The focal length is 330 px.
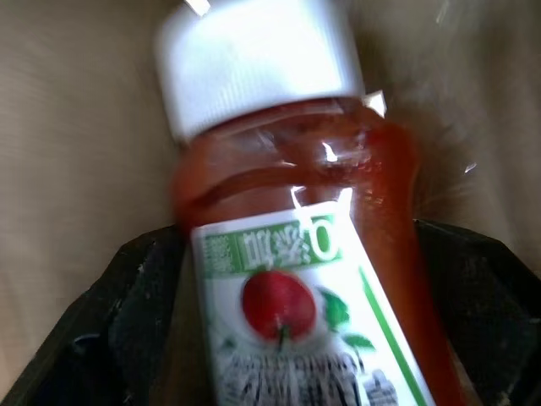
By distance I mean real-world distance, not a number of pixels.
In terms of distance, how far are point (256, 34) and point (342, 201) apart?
0.145 ft

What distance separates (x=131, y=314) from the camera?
0.065 meters

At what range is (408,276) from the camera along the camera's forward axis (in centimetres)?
7.8

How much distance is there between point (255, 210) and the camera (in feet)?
0.254

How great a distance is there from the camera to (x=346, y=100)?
0.081m

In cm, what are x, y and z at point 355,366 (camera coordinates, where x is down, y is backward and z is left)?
(3.5, -7.0, -1.9)

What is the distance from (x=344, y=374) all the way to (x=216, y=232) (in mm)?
42

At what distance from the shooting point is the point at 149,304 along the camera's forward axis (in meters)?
0.071

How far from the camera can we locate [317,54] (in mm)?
79

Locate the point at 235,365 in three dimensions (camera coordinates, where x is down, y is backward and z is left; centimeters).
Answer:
(3.8, -7.8, 0.7)

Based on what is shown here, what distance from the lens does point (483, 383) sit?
0.225ft

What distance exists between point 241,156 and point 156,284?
1.40 inches

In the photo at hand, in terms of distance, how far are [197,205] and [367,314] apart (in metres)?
0.047

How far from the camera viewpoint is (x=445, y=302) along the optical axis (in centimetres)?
7.8

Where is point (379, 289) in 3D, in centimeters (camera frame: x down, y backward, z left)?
(1.9, -7.4, -2.5)

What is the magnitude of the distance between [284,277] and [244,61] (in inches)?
2.03

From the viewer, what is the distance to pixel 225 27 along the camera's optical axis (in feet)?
0.262

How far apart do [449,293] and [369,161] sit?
1.42 inches
